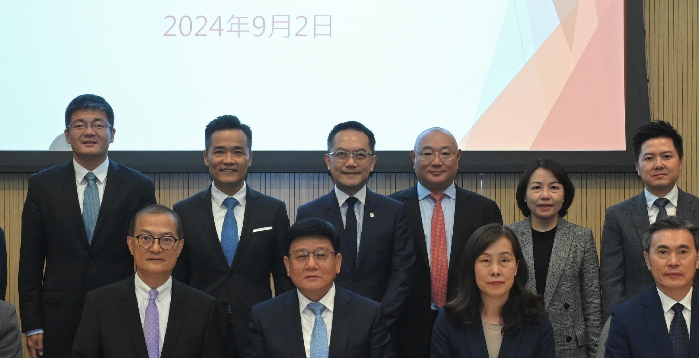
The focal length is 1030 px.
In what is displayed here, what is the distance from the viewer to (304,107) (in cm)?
438

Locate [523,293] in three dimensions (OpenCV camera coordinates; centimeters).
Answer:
(47, 31, 290)

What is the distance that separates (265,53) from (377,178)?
0.72 meters

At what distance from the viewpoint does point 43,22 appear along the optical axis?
4.29m

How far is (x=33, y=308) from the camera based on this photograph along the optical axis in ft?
11.2

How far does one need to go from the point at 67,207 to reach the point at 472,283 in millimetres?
1361

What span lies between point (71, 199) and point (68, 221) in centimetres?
7

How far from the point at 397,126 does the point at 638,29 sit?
1124 millimetres

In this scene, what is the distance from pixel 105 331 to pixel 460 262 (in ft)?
3.85

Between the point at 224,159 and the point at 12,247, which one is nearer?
the point at 224,159

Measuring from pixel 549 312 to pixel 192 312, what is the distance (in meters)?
1.14

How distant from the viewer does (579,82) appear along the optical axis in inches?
177

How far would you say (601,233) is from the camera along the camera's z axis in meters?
3.93

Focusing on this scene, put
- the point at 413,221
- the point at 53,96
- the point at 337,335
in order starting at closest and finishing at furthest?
the point at 337,335 → the point at 413,221 → the point at 53,96

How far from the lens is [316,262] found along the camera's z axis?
2840mm

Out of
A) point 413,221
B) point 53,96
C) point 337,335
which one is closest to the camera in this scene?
point 337,335

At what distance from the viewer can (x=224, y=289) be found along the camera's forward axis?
3290mm

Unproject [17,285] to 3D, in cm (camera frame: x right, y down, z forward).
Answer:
(-141, 45, 436)

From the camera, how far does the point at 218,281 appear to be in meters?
3.30

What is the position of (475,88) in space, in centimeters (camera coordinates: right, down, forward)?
(54, -39, 445)

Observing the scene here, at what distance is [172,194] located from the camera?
14.5 ft

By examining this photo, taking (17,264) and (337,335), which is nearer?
(337,335)

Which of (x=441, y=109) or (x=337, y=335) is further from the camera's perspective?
(x=441, y=109)
